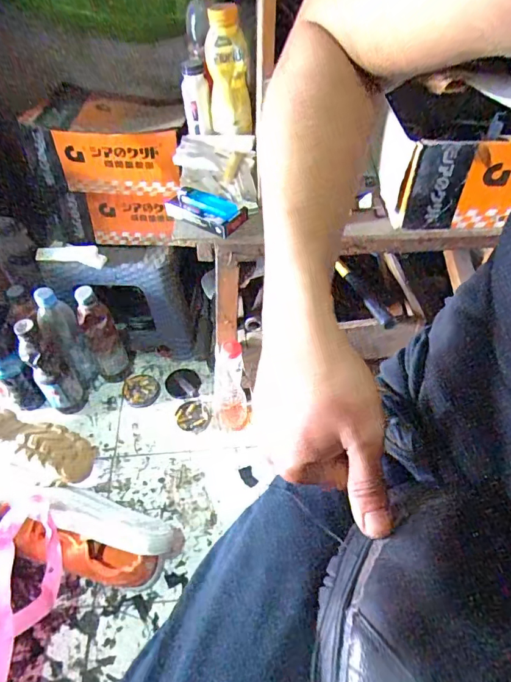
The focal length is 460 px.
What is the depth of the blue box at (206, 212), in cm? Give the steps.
Edges: (172, 198), (241, 225)
Physical size across the view ≈ 9.5 cm
Size in pixels = √((241 - 172)² + (225 - 198)²) = 74 px
Distance = focal length · physical size / size in pixels = 460 · 9.5 / 74 = 59.1 cm
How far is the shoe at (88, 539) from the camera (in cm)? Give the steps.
Edges: (30, 515), (165, 561)
Physical size across the view ≈ 22.7 cm
Size in pixels = √((165 - 30)² + (561 - 515)²) = 143 px
Distance = focal length · physical size / size in pixels = 460 · 22.7 / 143 = 73.0 cm
